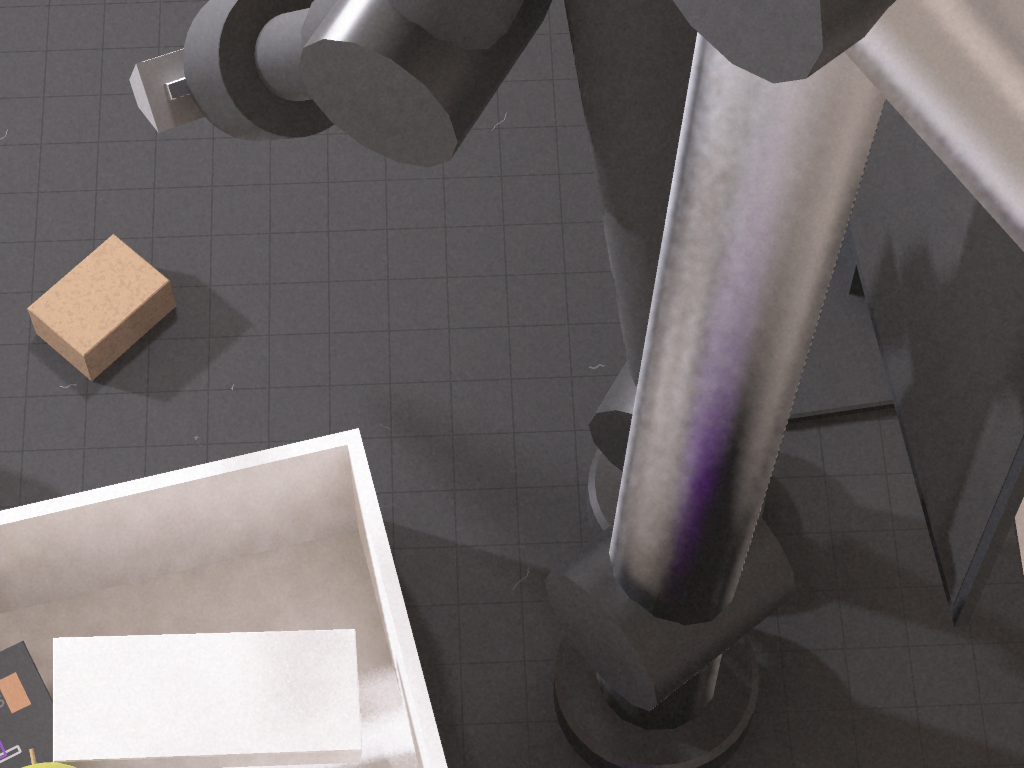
When you look at this photo, can you tell me which of the two, the spot at pixel (584, 754) or the spot at pixel (736, 565), is positioned farther away from the camera that took it?
The spot at pixel (584, 754)
When you look at this photo, can you tell me which of the two, the spot at pixel (677, 89) or the spot at pixel (303, 484), is positioned farther away from the camera that took it?
The spot at pixel (303, 484)
When you look at this photo, can you tell me which of the two, the spot at pixel (332, 141) or the spot at pixel (108, 726), is positioned farther away from the camera that took it?
The spot at pixel (332, 141)
Need depth of the box at (207, 700) from the camera. I need it in metres.
1.36 m
Camera-to-spot at pixel (307, 381) range? I need it in metres.
1.56 m
Please compute the straight-line distance between the spot at pixel (584, 754) and the box at (207, 700). I need it in metres.
0.23 m
What's the length of the vector from the spot at pixel (303, 484) to the spot at pixel (736, 565)? I need it in metres.
0.32 m
